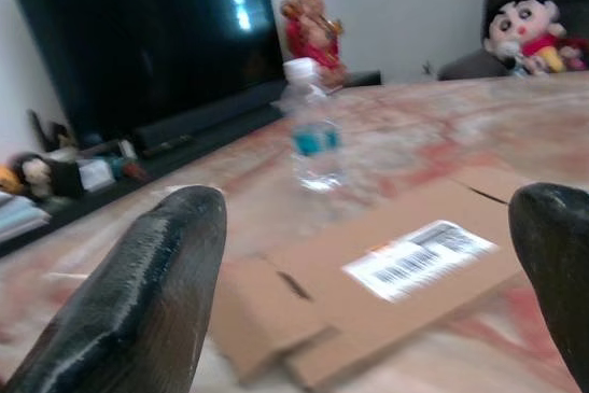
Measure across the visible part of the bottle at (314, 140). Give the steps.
Actual span ≈ 13.7 cm
Edges: (296, 59), (326, 190)
Span in pixels = √((326 − 296)² + (190 − 59)²) = 134 px
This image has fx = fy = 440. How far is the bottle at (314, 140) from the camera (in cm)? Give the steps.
Depth = focal length × actual span / span in pixels = 440 × 13.7 / 134 = 45.0 cm
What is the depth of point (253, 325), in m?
0.268
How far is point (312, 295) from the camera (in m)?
0.284
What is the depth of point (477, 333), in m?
0.244
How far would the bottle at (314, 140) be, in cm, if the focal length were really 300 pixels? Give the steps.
Depth = focal length × actual span / span in pixels = 300 × 13.7 / 134 = 30.7 cm
